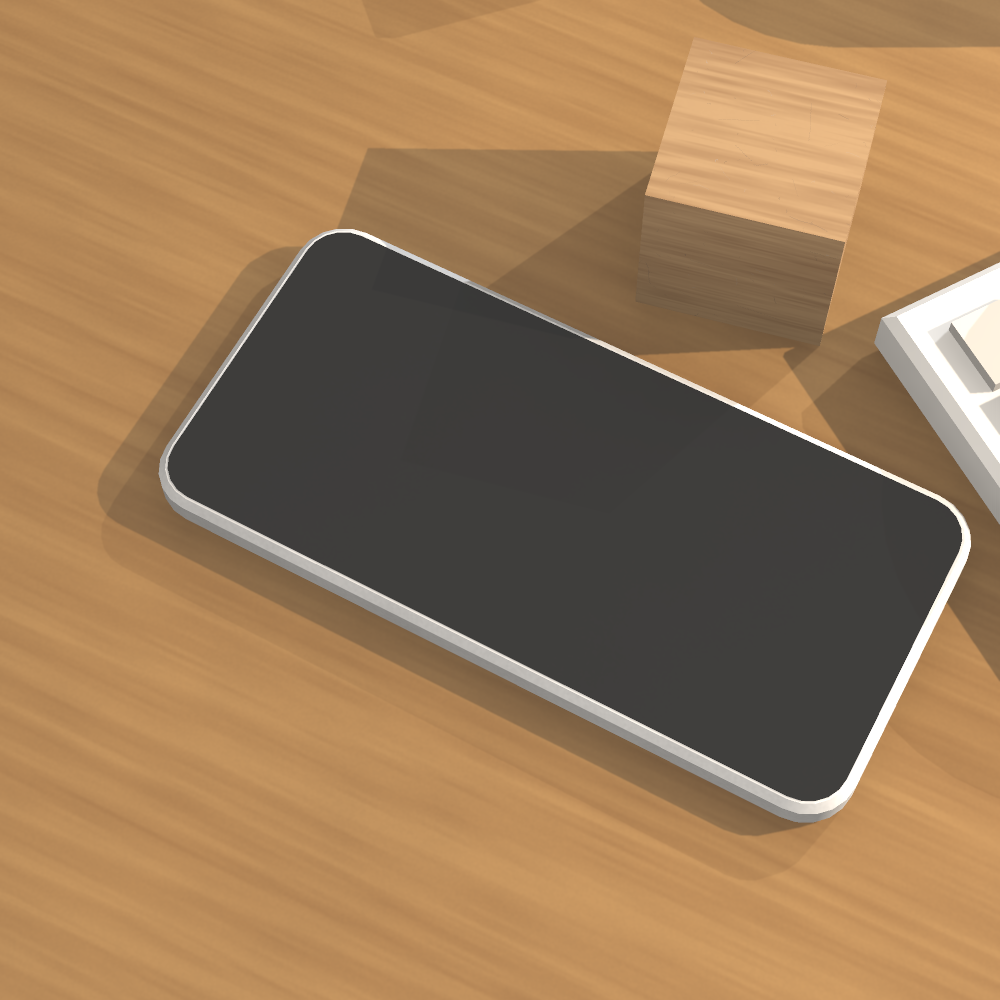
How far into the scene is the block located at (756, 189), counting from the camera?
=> 419 millimetres
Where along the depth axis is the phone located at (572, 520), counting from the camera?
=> 423 millimetres
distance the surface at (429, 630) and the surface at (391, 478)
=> 33 millimetres
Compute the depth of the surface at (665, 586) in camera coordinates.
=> 417 millimetres
